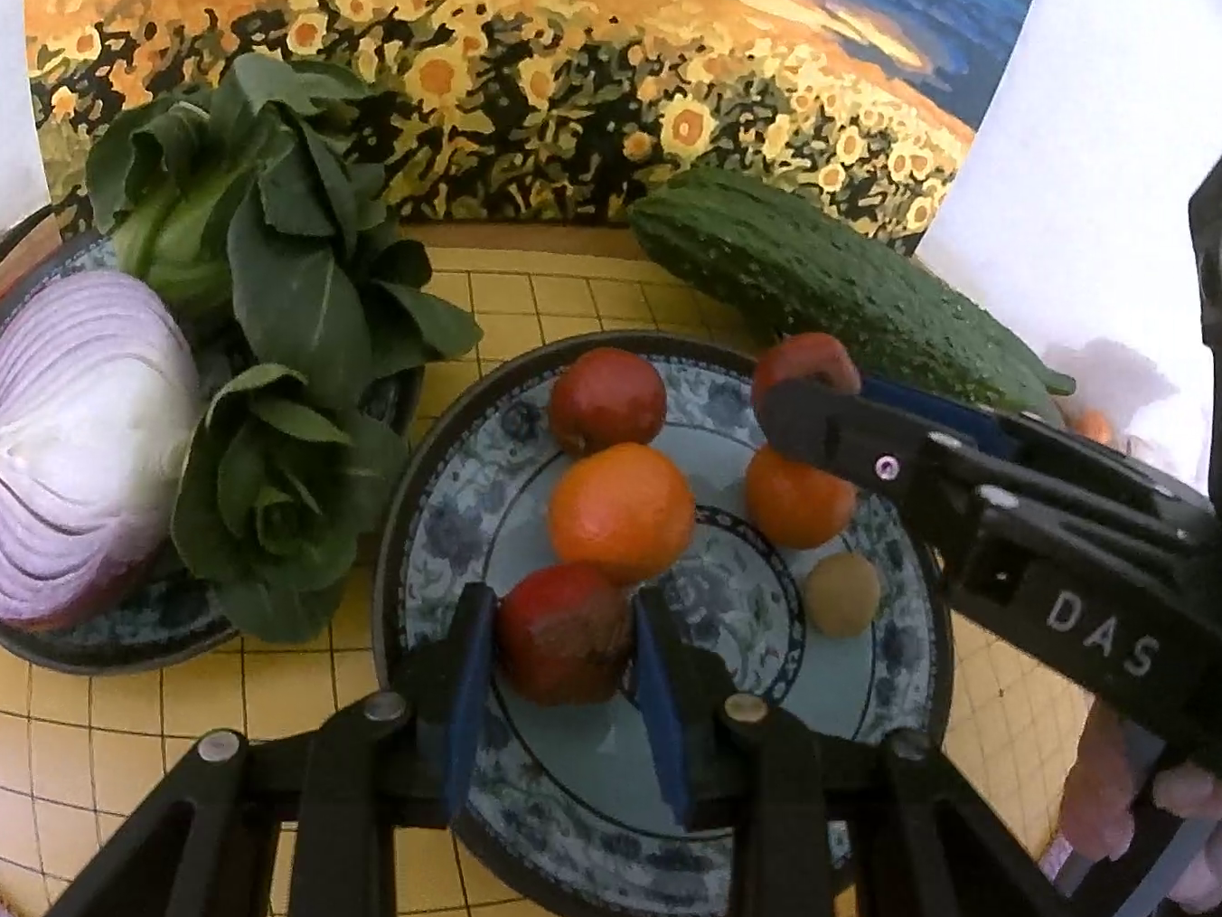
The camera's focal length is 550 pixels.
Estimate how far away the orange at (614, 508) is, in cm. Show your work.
Real size ≈ 3.4 cm
Edge pixels: (556, 485), (690, 538)
Size in the image = √((690 − 556)² + (538 − 485)²) = 144 px
Depth = focal length × real size / size in the image = 550 × 3.4 / 144 = 13.0 cm
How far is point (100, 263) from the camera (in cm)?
14.5
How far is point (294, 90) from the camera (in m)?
0.097
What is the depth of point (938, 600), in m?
0.150
